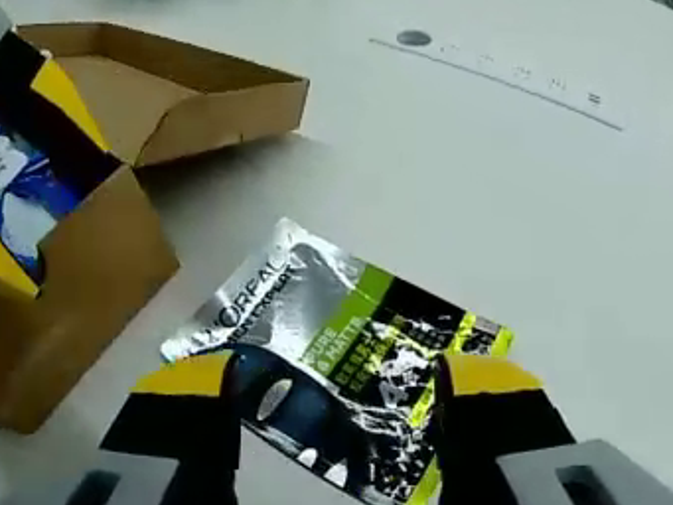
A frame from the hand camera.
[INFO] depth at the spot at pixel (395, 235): 26.8 cm
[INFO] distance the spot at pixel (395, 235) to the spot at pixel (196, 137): 13.8 cm
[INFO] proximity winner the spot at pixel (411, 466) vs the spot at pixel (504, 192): the spot at pixel (411, 466)
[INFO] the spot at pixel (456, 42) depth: 41.4 cm
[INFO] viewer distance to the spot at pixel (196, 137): 20.9 cm
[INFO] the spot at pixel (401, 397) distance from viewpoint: 20.8 cm
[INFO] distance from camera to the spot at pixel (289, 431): 19.9 cm
